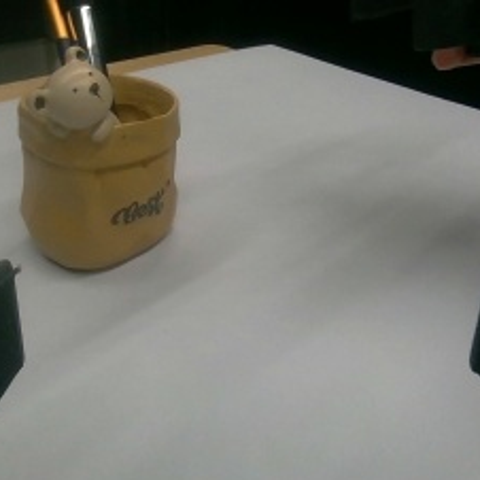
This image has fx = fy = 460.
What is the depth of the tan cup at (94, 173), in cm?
22.5
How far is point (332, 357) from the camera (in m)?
0.209
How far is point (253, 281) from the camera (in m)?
0.247
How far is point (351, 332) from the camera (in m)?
0.223
